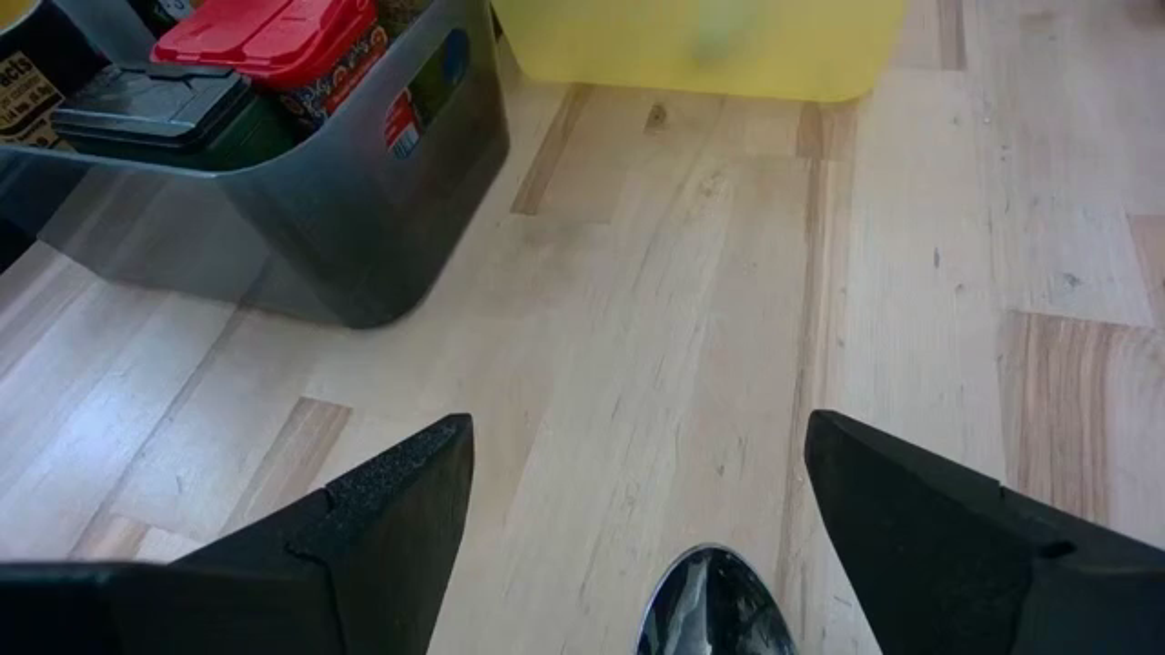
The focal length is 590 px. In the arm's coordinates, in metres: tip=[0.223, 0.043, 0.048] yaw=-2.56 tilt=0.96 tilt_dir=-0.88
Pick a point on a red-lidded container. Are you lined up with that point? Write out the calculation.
Red-lidded container: pixel (304, 46)
Going straight down, the gripper lands at: (659, 534)
Error right in the picture ≈ -0.091 m
Error up in the picture ≈ 0.120 m
Picture right, in the arm's axes = (cos(yaw), sin(yaw)) = (cos(-2.56), sin(-2.56)) = (-0.836, -0.549)
Picture up, in the arm's axes = (-sin(yaw), cos(yaw)) = (0.549, -0.836)
Move = error right * picture right + error up * picture up = -0.091 * (-0.836, -0.549) + 0.120 * (0.549, -0.836) = (0.142, -0.050) m
Target = tip + move = (0.223, 0.043) + (0.142, -0.050) = (0.365, -0.007) m
Length of the move = sqrt(0.142^2 + (-0.050)^2) = 0.151 m
Lined up (within 0.02 m)? 0.151 >= 0.02, so no
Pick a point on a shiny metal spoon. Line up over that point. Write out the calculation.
Shiny metal spoon: pixel (714, 615)
Going straight down, the gripper lands at: (659, 534)
Error right in the picture ≈ 0.012 m
Error up in the picture ≈ -0.024 m
Picture right, in the arm's axes = (cos(yaw), sin(yaw)) = (cos(-2.56), sin(-2.56)) = (-0.836, -0.549)
Picture up, in the arm's axes = (-sin(yaw), cos(yaw)) = (0.549, -0.836)
Move = error right * picture right + error up * picture up = 0.012 * (-0.836, -0.549) + (-0.024) * (0.549, -0.836) = (-0.023, 0.013) m
Target = tip + move = (0.223, 0.043) + (-0.023, 0.013) = (0.200, 0.056) m
Length of the move = sqrt((-0.023)^2 + 0.013^2) = 0.026 m
Lined up already (within 0.02 m)? 0.026 >= 0.02, so no
